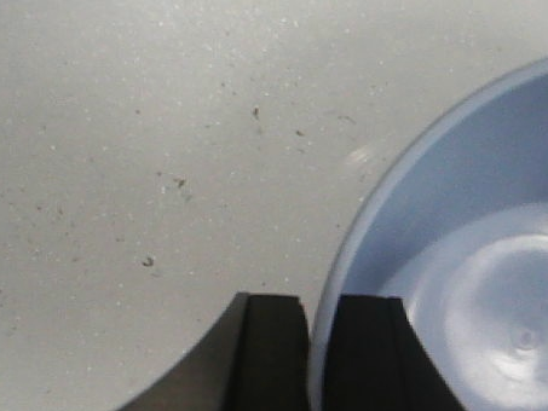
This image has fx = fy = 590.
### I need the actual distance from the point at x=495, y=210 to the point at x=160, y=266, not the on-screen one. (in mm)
91 millimeters

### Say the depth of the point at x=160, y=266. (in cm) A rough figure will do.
The depth is 16 centimeters.

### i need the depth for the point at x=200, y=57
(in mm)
164 millimeters, roughly.

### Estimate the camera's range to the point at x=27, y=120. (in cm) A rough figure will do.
The point at x=27, y=120 sits about 16 centimeters away.

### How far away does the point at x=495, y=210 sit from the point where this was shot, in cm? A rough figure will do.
Roughly 15 centimeters from the viewpoint.

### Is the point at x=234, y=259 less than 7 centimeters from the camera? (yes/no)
No.

